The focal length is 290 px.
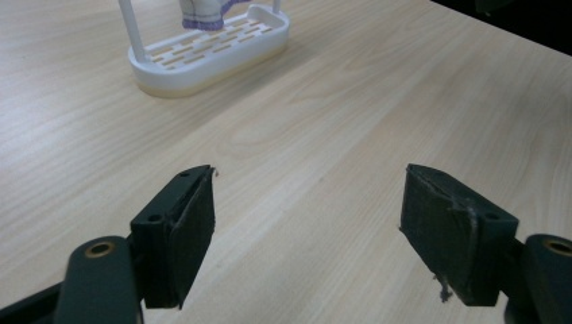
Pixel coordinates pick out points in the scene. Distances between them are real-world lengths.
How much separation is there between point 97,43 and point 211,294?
0.880 feet

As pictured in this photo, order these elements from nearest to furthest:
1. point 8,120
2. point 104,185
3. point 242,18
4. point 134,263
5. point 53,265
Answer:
point 134,263
point 53,265
point 104,185
point 8,120
point 242,18

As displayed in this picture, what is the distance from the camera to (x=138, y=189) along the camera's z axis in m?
0.188

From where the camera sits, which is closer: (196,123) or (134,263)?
(134,263)

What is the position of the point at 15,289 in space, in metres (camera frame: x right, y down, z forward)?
(-0.134, 0.063, 0.144)

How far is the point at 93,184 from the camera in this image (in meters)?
0.187

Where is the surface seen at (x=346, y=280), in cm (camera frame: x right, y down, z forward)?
(3.4, 6.7, 16.7)

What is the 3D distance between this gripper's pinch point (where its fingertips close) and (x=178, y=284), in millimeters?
61

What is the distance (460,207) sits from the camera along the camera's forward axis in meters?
0.070

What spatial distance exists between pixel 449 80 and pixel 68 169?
1.174ft

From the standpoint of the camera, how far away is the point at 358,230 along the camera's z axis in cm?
18.8

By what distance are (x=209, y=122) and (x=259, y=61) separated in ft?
0.310

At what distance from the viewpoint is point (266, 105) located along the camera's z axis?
25.4 cm

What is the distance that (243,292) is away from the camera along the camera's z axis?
0.514 ft

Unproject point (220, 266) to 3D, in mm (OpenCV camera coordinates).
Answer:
(-37, 58, 164)

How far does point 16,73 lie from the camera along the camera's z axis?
24.3 cm

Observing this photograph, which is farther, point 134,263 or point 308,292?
point 308,292

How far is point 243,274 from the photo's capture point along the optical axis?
16.2 cm

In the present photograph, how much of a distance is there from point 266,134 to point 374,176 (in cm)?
8.9

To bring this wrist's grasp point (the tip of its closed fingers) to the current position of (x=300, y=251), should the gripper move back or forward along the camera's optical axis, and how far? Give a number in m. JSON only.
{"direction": "forward", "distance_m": 0.061}

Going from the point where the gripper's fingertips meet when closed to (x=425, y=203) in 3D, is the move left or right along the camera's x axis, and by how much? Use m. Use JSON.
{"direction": "right", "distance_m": 0.030}

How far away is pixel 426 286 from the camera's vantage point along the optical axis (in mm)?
170

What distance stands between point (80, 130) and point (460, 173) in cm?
29.2

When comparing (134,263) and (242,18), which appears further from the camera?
(242,18)

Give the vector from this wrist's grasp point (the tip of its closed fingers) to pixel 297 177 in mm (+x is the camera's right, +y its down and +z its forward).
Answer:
(-1, 3, 96)

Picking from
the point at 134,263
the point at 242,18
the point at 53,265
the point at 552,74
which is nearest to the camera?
the point at 134,263

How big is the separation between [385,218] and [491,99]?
20.9 cm
